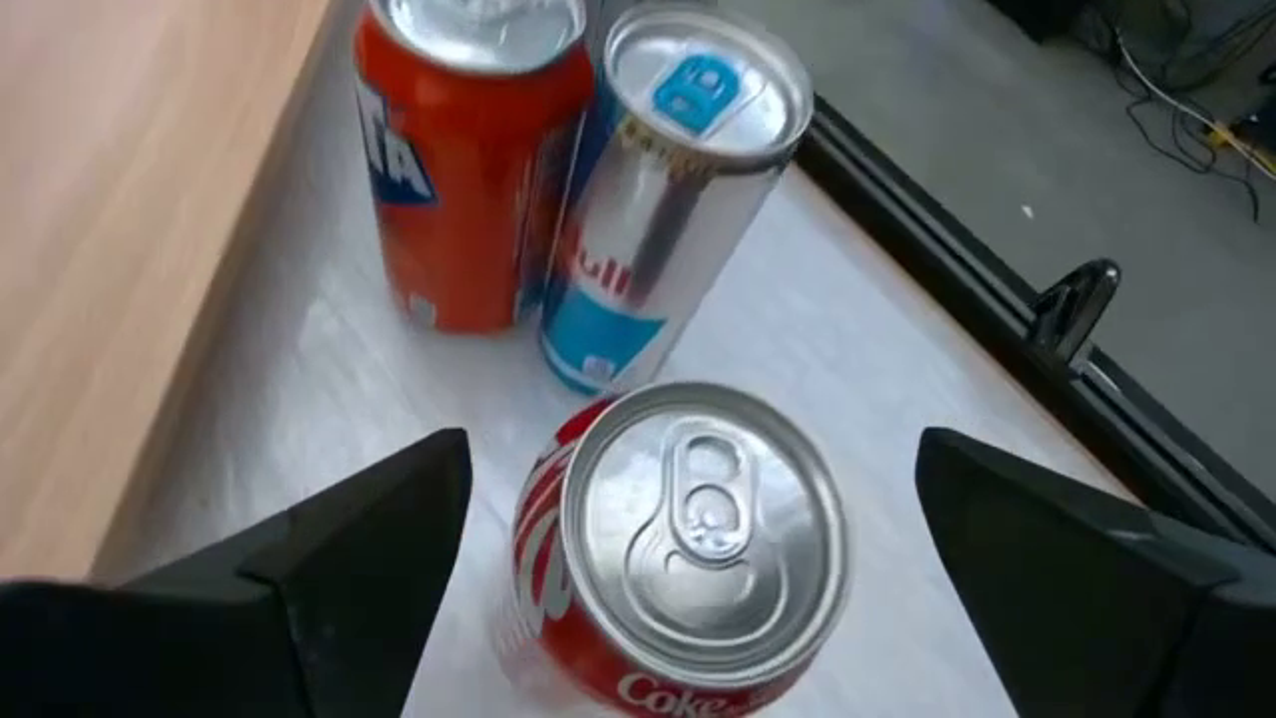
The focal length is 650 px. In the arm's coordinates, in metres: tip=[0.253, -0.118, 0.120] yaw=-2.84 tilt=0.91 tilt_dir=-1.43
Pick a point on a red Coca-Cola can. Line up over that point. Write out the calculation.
Red Coca-Cola can: at (678, 549)
Going straight down, the gripper lands at: (684, 489)
Offset right in the picture ≈ 0.000 m
Offset up in the picture ≈ -0.011 m
Picture right, in the arm's axes = (cos(yaw), sin(yaw)) = (cos(-2.84), sin(-2.84)) = (-0.955, -0.297)
Picture up, in the arm's axes = (-sin(yaw), cos(yaw)) = (0.297, -0.955)
Move = offset right × picture right + offset up × picture up = 0.000 × (-0.955, -0.297) + (-0.011) × (0.297, -0.955) = (-0.003, 0.011) m
Target = tip + move = (0.253, -0.118) + (-0.003, 0.011) = (0.250, -0.107) m
Length of the move = √((-0.003)² + 0.011²) = 0.011 m
Lined up to begin with (within 0.02 m)? 0.011 < 0.02, so yes
